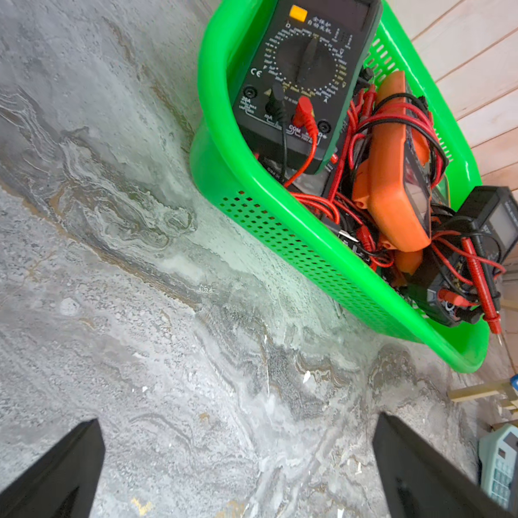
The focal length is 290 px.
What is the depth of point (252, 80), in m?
0.195
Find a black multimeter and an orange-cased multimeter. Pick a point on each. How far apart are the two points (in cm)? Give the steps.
Black multimeter: pixel (310, 55), depth ≈ 20.3 cm
Orange-cased multimeter: pixel (390, 191), depth ≈ 22.2 cm
Gap across the image ≈ 10.8 cm
Depth gap = 22.2 − 20.3 = 1.9 cm
Distance = √(gap across the image² + depth gap²) = √(10.8² + 1.9²) = 11.0 cm
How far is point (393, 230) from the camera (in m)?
0.243
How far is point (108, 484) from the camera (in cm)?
17.6
